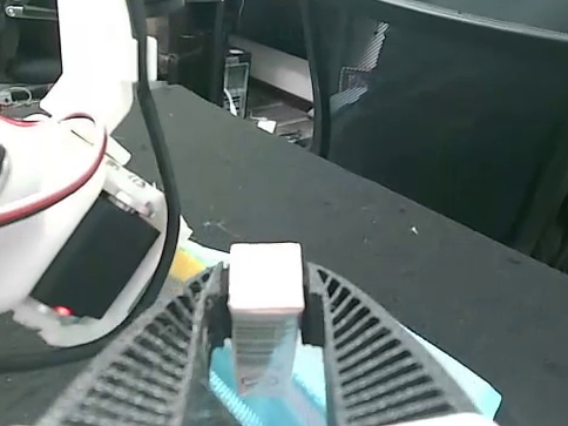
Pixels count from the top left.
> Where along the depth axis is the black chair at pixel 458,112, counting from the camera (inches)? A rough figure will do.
Approximately 26 inches
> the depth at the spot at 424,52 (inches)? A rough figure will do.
Approximately 26 inches
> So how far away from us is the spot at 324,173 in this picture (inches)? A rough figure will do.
Approximately 21 inches
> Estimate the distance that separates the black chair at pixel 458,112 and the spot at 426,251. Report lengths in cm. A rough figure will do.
Approximately 30 centimeters
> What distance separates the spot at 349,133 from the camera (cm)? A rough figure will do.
Approximately 78 centimeters
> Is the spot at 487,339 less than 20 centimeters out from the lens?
No
